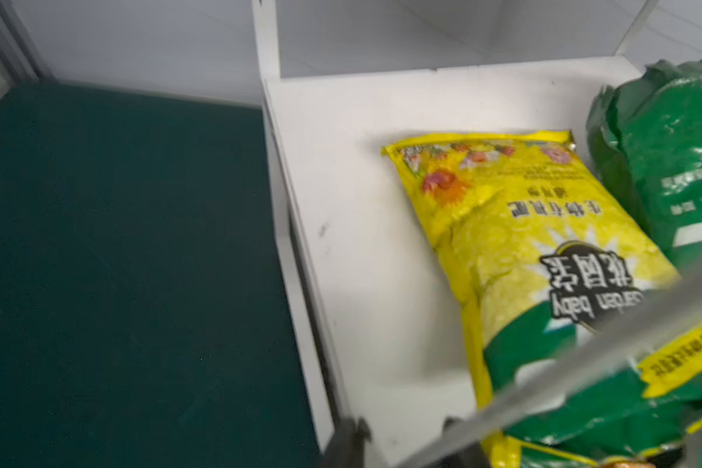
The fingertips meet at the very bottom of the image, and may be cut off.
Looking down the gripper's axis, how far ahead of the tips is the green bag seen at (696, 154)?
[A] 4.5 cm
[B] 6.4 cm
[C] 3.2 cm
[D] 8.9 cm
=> [D]
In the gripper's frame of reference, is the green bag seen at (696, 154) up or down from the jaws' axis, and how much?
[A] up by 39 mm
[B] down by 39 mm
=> [A]
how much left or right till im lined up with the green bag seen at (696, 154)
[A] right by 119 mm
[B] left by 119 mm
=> [A]
